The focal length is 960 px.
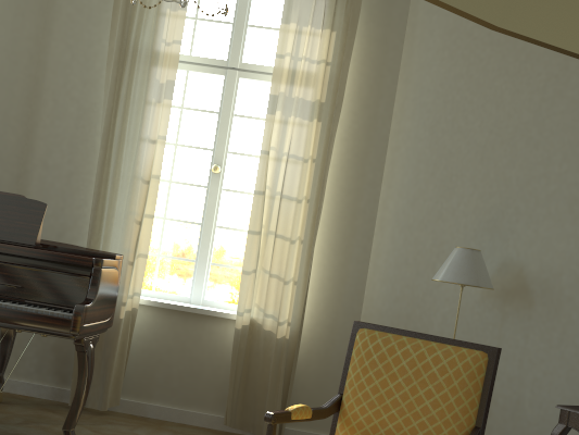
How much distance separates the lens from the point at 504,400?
6.01 m

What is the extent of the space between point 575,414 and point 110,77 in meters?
3.96

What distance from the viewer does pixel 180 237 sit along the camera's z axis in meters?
7.43

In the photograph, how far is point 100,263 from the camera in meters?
5.15

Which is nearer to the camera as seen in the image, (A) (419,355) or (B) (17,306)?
(A) (419,355)

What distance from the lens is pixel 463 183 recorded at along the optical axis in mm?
6503

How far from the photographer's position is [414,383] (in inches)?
157

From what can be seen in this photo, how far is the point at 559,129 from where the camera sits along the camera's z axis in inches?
237

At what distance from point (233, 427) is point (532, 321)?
229 cm

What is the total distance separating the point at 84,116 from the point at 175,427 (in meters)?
2.40

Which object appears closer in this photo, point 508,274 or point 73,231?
point 508,274

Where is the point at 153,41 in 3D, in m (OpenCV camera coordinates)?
(-0.99, -1.27, 6.99)

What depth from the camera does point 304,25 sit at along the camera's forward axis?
22.8 feet

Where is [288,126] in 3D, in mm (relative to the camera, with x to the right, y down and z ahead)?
(-10, -648, 6931)

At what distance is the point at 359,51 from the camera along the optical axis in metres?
7.11

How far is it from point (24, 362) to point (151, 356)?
0.97 m

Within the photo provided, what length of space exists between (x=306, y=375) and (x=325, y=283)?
2.25 feet

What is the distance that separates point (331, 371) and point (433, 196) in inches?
57.8

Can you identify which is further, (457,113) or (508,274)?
(457,113)

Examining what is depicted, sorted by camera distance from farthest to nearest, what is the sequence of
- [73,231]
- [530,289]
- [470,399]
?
[73,231] > [530,289] > [470,399]

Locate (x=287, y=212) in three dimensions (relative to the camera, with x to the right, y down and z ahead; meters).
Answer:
(-0.02, -0.03, 6.89)

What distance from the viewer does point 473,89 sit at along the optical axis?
6562mm

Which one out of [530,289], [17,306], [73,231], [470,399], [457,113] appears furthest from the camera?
[73,231]
